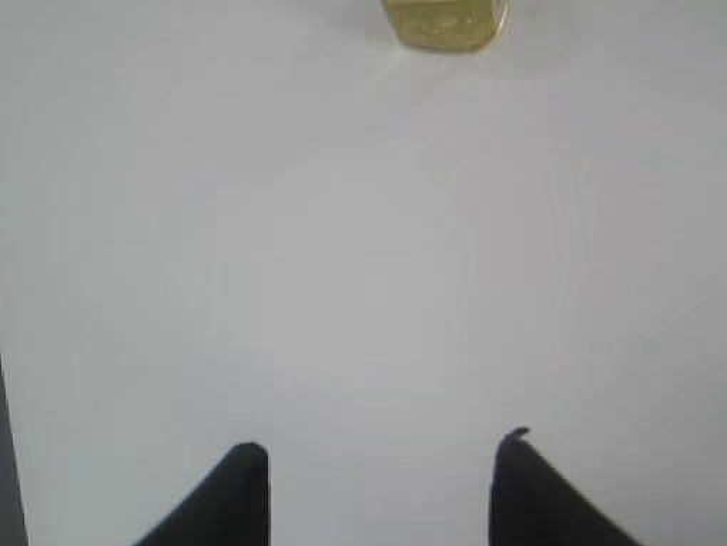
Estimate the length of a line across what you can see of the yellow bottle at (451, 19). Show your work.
Actual size ≈ 5.7 cm
Opposite edges: (391, 19), (502, 19)
Apparent size = 502 − 391 = 111 px
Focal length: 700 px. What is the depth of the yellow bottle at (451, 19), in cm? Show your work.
Depth = focal length × actual size ÷ apparent size = 700 × 5.7 ÷ 111 = 35.9 cm
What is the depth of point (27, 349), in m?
0.421
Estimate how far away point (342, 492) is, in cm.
36.5
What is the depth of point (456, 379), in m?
0.358
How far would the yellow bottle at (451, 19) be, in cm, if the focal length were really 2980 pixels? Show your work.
Depth = focal length × actual size ÷ apparent size = 2980 × 5.7 ÷ 111 = 153.0 cm
